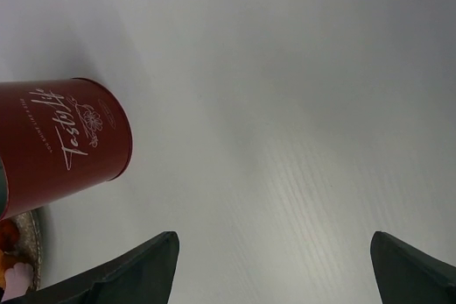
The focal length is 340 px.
Query: How far ahead of your fingertips is the speckled plate at (30, 244), counting only the way the gripper faces? A rough figure will do. Write numbers in words.
Result: Eleven centimetres
Query: Quick one: lateral offset from the jaws to the speckled plate at (30, 244)? A rough figure will do. Write numbers in words.
Result: Twenty-five centimetres left
